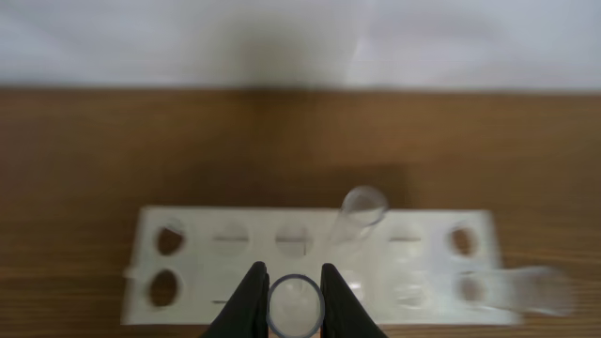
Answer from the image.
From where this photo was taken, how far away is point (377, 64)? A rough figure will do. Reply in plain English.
Point (377, 64) is at a depth of 27 centimeters.

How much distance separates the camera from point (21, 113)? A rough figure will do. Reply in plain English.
From the look of it, point (21, 113) is 28 centimeters from the camera.

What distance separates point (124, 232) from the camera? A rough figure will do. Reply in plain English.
Point (124, 232) appears at a camera distance of 24 centimeters.

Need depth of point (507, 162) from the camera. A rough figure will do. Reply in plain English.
Point (507, 162) has a depth from the camera of 28 centimeters.

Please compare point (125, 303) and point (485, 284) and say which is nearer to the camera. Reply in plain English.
In the depth comparison of point (125, 303) and point (485, 284), the closer one is point (485, 284).

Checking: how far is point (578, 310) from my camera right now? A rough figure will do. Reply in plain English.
The distance between the lens and point (578, 310) is 24 centimeters.

